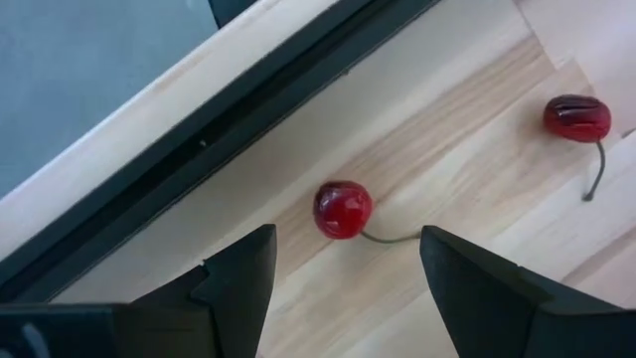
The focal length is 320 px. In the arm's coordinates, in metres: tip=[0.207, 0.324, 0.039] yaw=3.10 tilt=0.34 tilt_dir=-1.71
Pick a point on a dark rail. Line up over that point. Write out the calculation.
Dark rail: pixel (249, 110)
Where the gripper would land: (346, 232)
Error right in the picture: about -0.035 m
Error up in the picture: about 0.045 m
Picture right, in the arm's axes = (cos(yaw), sin(yaw)) = (cos(3.10), sin(3.10)) = (-0.999, 0.042)
Picture up, in the arm's axes = (-sin(yaw), cos(yaw)) = (-0.042, -0.999)
Move = error right * picture right + error up * picture up = -0.035 * (-0.999, 0.042) + 0.045 * (-0.042, -0.999) = (0.033, -0.046) m
Target = tip + move = (0.207, 0.324) + (0.033, -0.046) = (0.240, 0.278) m
Length of the move = sqrt(0.033^2 + (-0.046)^2) = 0.057 m
Lined up before moving (within 0.02 m)? 0.057 >= 0.02, so no
